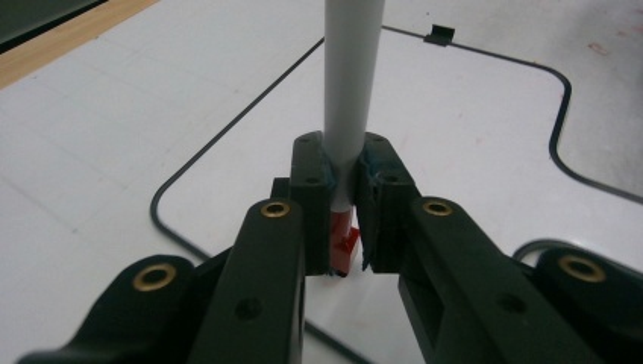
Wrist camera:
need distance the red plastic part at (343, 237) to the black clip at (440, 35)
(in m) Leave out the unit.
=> 0.183
